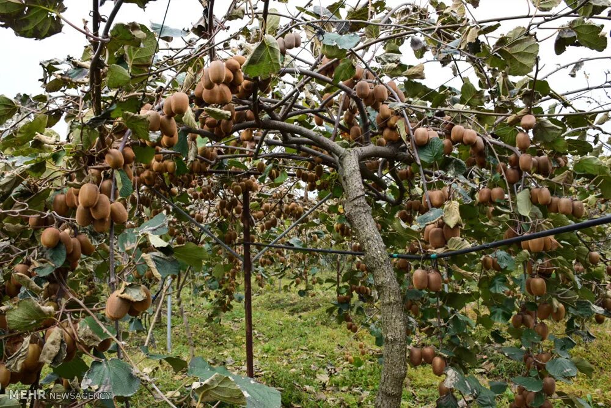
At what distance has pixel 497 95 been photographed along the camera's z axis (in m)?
1.80

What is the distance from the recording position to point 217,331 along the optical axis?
18.7 feet

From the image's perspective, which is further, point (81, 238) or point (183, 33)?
point (183, 33)

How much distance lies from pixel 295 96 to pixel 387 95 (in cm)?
38

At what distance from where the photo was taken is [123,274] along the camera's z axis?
0.99 meters

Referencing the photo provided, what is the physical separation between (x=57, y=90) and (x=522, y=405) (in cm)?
210

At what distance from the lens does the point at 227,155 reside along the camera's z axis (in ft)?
7.57

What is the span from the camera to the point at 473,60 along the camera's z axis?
160 centimetres

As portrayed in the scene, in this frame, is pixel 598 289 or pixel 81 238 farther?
pixel 598 289

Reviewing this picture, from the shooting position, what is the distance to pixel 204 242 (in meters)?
3.23

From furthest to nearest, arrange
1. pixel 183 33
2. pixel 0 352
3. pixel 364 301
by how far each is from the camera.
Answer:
pixel 364 301 > pixel 183 33 > pixel 0 352

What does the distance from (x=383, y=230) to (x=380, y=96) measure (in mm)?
997

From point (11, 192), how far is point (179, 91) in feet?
1.77

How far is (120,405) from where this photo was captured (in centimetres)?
318

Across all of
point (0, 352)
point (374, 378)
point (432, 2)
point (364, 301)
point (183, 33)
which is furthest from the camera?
point (374, 378)

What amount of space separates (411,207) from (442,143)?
2.30 ft

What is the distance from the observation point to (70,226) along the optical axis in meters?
1.09

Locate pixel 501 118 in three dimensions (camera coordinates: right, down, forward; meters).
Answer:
(0.81, -0.35, 1.66)

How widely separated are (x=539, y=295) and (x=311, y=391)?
8.54 ft

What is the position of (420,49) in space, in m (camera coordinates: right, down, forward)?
(0.56, -0.76, 1.96)

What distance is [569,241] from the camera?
1.57 metres

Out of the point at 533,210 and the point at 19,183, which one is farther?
the point at 533,210

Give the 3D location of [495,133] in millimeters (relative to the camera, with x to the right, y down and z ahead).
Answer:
(704, -262, 1472)
